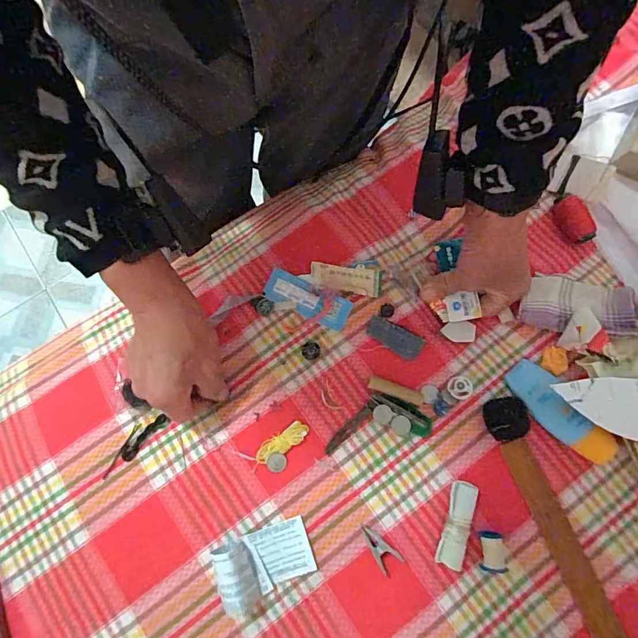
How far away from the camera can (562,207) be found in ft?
1.47

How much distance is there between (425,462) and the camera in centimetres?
39.0

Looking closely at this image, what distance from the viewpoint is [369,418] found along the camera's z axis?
0.40m

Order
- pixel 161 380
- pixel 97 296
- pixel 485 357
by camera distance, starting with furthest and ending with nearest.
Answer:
1. pixel 97 296
2. pixel 485 357
3. pixel 161 380

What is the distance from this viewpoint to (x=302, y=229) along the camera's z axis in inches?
18.00

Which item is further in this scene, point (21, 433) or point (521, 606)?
point (21, 433)

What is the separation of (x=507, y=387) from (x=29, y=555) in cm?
47.5

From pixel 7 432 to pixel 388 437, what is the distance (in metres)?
0.38

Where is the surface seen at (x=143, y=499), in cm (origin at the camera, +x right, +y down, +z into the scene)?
(-16.3, 16.8, 38.0)

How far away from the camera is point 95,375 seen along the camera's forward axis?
1.397 feet

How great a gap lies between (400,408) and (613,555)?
0.741 ft

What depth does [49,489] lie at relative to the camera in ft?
1.27

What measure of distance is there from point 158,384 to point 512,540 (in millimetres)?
346

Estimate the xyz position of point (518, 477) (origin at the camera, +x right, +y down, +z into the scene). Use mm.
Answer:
(190, 151, 390)

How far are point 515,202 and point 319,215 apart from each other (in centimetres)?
21.0

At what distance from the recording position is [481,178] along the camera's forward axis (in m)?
0.32

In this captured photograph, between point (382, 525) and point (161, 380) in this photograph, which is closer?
point (161, 380)

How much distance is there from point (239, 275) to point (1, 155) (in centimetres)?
23.0

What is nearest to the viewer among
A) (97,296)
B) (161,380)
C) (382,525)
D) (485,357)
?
(161,380)

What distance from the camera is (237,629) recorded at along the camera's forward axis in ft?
1.17

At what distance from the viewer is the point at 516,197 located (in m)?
0.32

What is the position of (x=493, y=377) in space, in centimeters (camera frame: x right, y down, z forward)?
(17.6, 5.9, 41.2)
